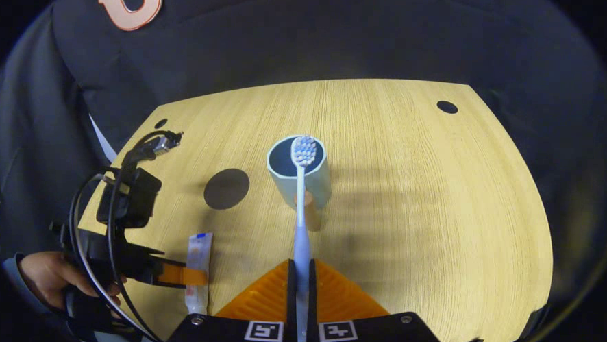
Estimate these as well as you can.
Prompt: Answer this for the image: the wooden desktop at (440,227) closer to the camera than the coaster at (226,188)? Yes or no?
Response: Yes

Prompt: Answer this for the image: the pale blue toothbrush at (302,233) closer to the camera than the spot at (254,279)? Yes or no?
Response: Yes

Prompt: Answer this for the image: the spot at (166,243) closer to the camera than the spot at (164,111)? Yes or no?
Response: Yes

